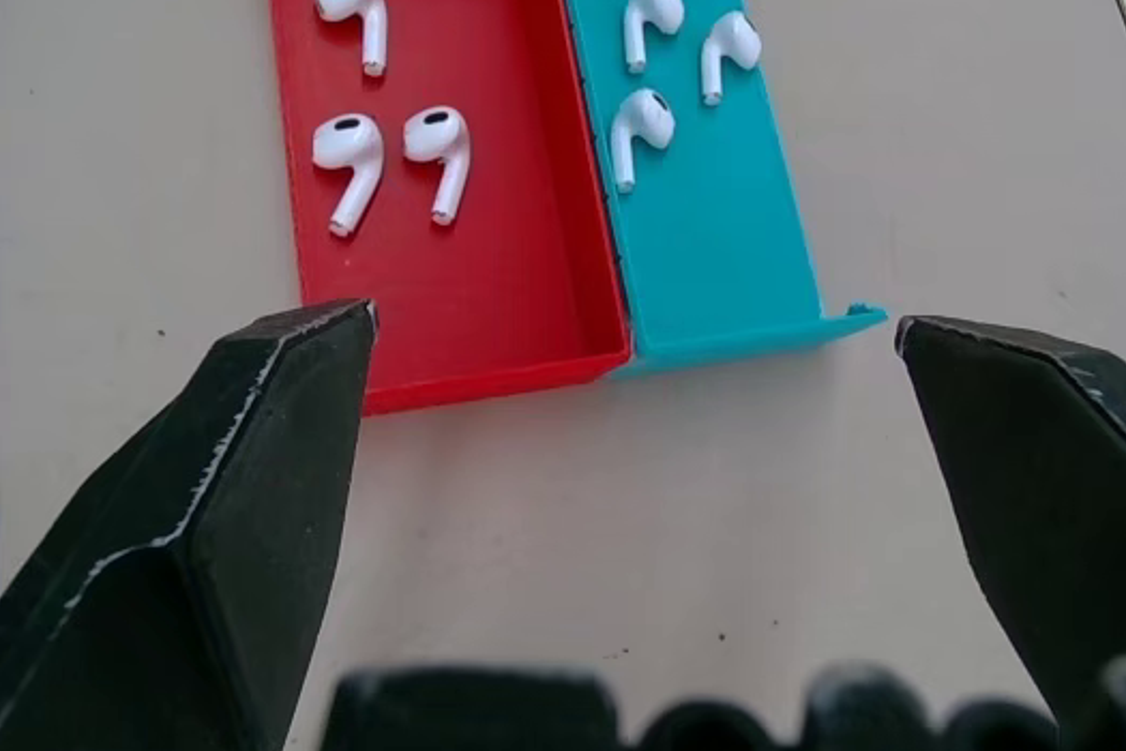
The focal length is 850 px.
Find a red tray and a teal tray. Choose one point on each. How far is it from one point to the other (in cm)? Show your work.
Red tray: pixel (500, 303), depth: about 21.8 cm
Teal tray: pixel (715, 264), depth: about 23.7 cm
Gap across the image: about 5.9 cm
Depth gap = 23.7 - 21.8 = 1.9 cm
Total distance = sqrt(gap across the image^2 + depth gap^2) = sqrt(5.9^2 + 1.9^2) = 6.2 cm
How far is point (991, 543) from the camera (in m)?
0.086
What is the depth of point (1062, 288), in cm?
27.1
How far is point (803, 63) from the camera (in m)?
0.270
